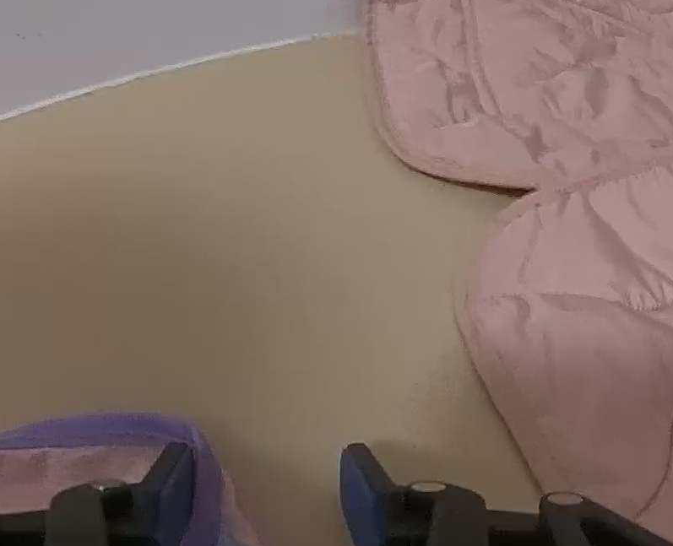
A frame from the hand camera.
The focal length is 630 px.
Comparing the spot at (52,279) with the spot at (550,408), the object at greater depth is the spot at (52,279).
The spot at (608,348) lies at a distance from the spot at (552,66) of about 193 mm.
The camera is separated from the spot at (29,178) by 261 mm.
The photo places the spot at (608,348) at a depth of 194 mm.
The camera's distance to the spot at (35,62) comes out to 284 mm.
The range from the camera to the spot at (402,273) is 228 mm.
The distance of the spot at (29,178) from the spot at (52,279) is about 70 mm.
